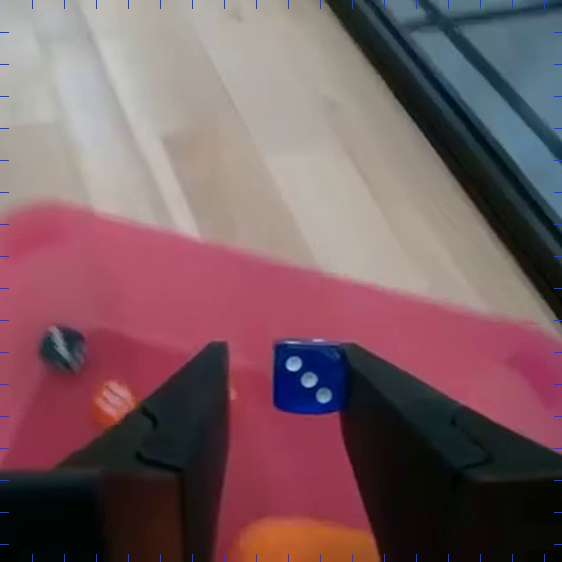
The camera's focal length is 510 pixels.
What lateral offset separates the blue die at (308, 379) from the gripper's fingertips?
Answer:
0.3 cm to the right to line up with the blue die at (308, 379).
